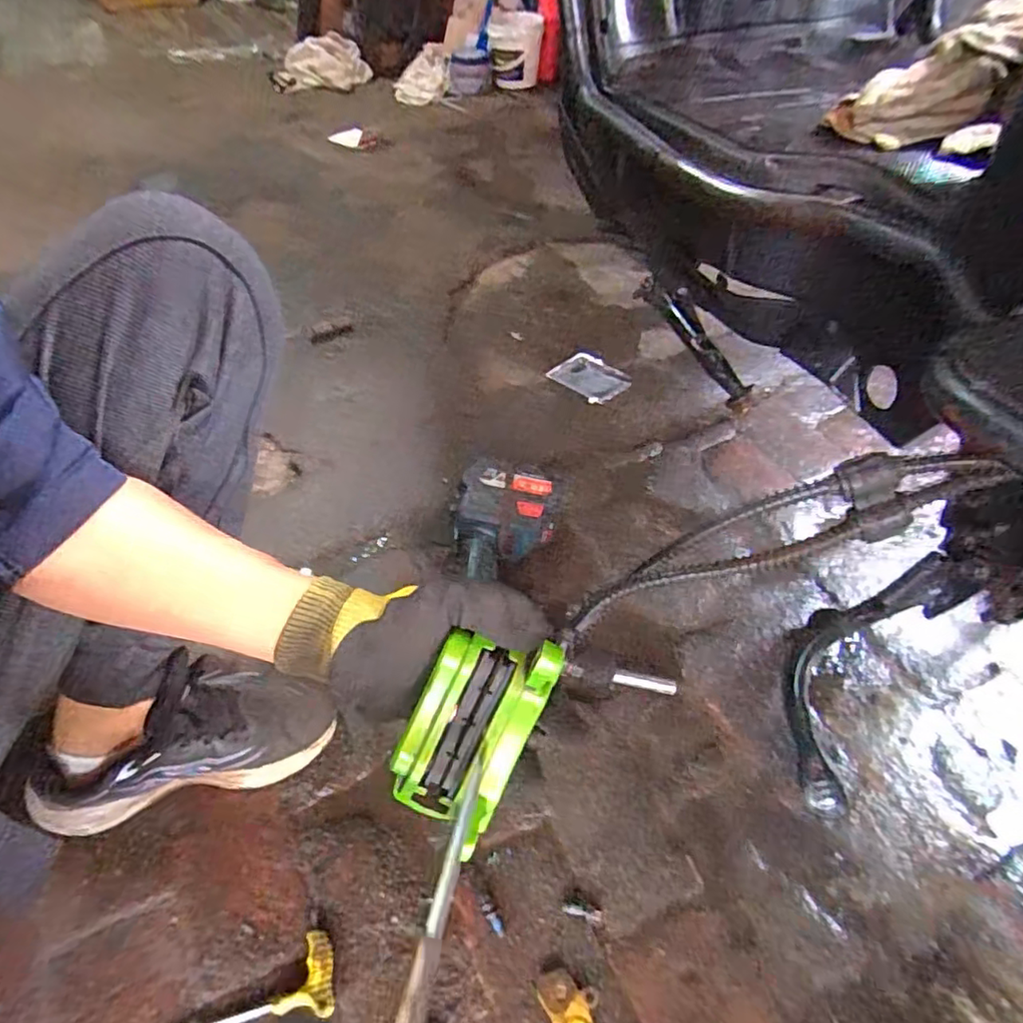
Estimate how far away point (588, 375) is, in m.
0.93
